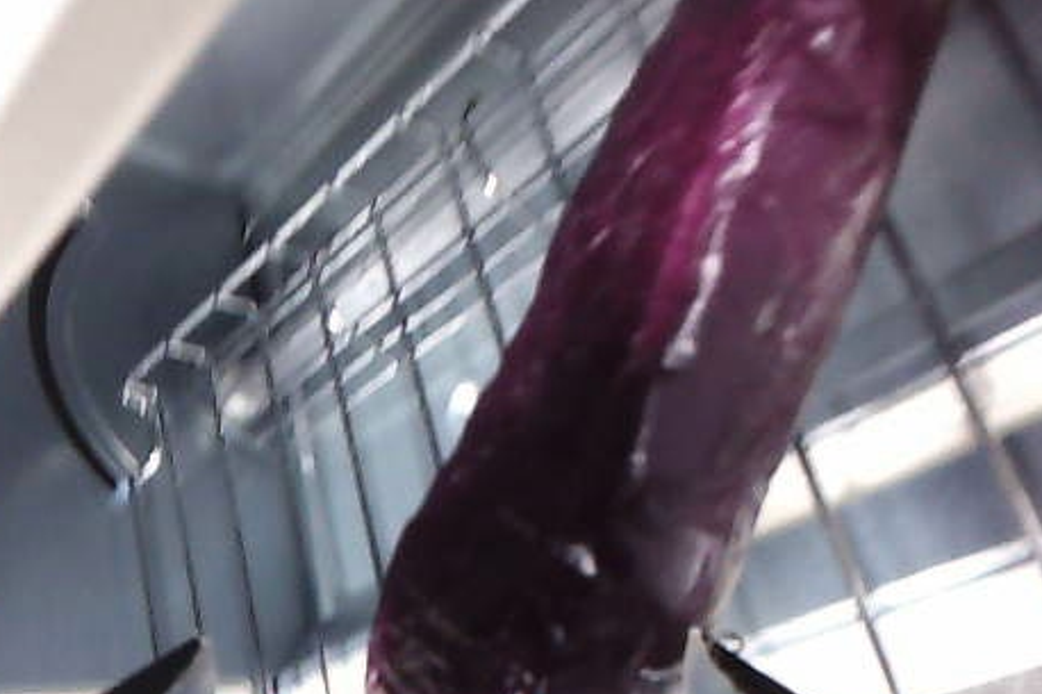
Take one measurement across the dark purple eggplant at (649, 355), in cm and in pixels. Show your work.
True size ≈ 4.0 cm
Edges: (532, 299), (795, 425)
Size in the image = √((795 - 532)² + (425 - 299)²) = 292 px
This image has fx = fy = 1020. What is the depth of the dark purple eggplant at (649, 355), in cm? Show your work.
Distance from the camera = focal length · true size / size in the image = 1020 · 4.0 / 292 = 14.0 cm
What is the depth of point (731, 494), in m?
0.136
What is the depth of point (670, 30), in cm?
15.1
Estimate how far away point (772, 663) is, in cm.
22.7
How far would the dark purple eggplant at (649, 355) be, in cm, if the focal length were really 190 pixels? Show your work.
Distance from the camera = focal length · true size / size in the image = 190 · 4.0 / 292 = 2.6 cm
